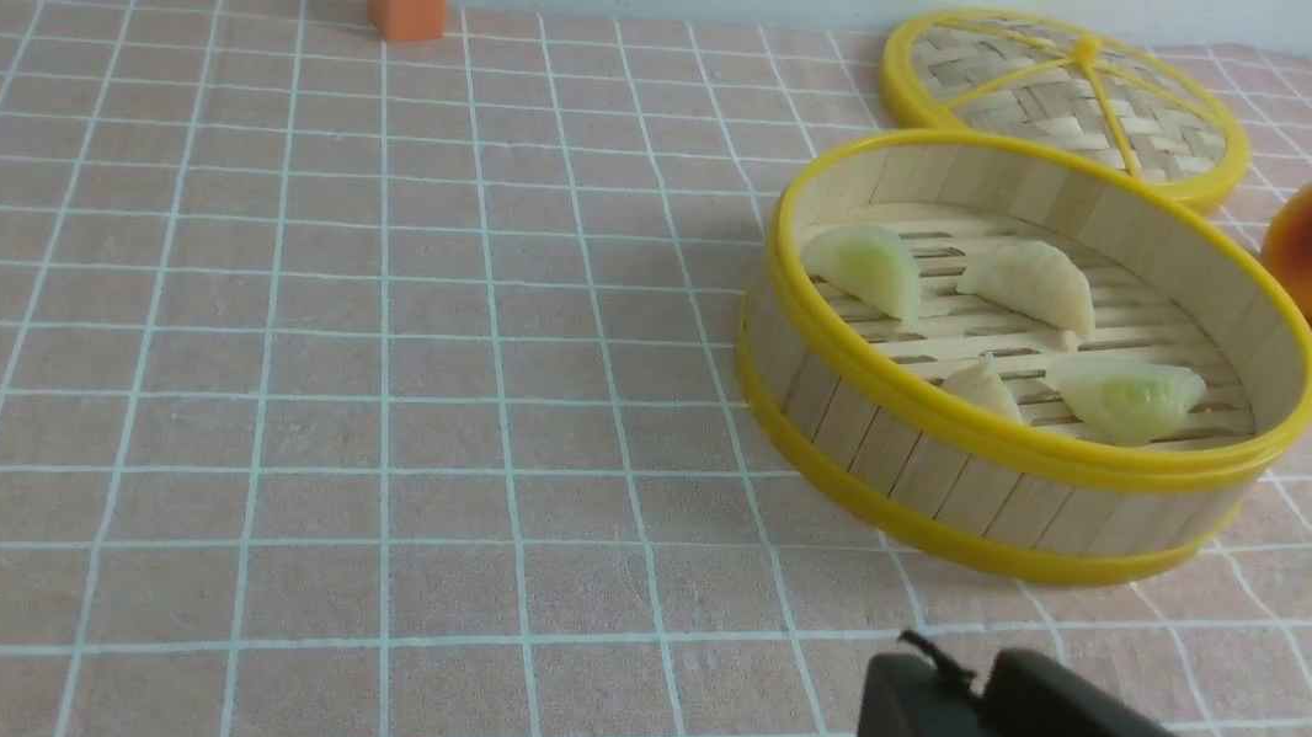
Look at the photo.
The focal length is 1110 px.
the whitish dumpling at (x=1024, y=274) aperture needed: 3.1 cm
